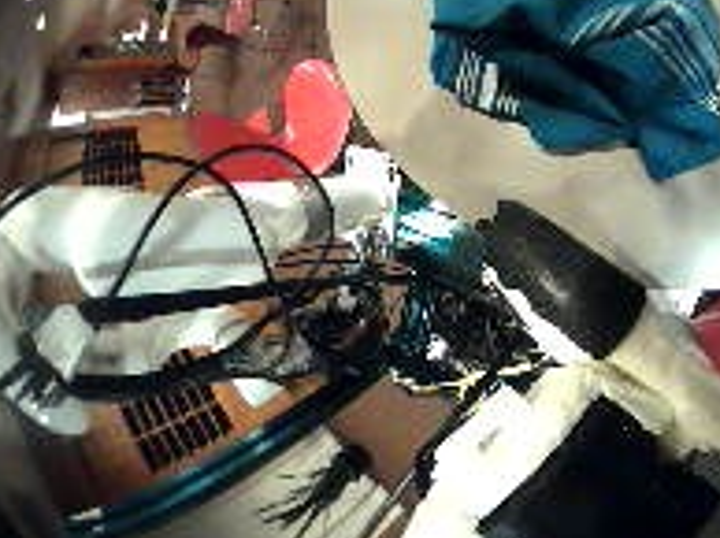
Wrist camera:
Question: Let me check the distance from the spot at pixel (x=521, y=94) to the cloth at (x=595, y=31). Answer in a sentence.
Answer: The straight-line distance between the spot at pixel (x=521, y=94) and the cloth at (x=595, y=31) is 11.1 centimeters.

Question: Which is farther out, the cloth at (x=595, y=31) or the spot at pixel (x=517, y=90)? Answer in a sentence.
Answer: Of the cloth at (x=595, y=31) and the spot at pixel (x=517, y=90), the more distant from the viewpoint is the spot at pixel (x=517, y=90).

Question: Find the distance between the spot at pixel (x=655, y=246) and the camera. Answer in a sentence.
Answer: Relative to the camera, the spot at pixel (x=655, y=246) sits at a depth of 17.1 centimeters.

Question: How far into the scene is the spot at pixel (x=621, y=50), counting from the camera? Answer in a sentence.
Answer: The depth of the spot at pixel (x=621, y=50) is 8.6 centimeters.

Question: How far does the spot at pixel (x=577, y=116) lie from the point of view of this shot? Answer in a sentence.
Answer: The spot at pixel (x=577, y=116) has a depth from the camera of 17.4 centimeters.

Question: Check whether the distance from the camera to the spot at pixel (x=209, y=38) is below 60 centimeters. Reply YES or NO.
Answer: NO

